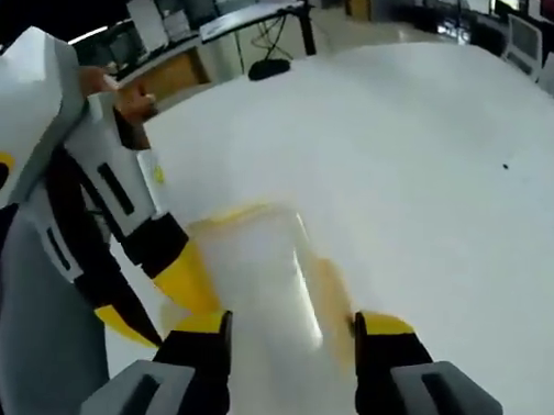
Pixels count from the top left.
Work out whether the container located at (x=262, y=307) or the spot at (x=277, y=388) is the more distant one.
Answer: The container located at (x=262, y=307)
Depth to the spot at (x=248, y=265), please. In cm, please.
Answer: 22.0 cm
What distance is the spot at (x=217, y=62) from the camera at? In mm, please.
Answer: 1802 mm
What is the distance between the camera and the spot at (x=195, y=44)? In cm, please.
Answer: 152.2 cm
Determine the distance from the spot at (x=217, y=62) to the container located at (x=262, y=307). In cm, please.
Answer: 222.5 cm
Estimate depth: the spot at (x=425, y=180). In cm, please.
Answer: 22.1 cm
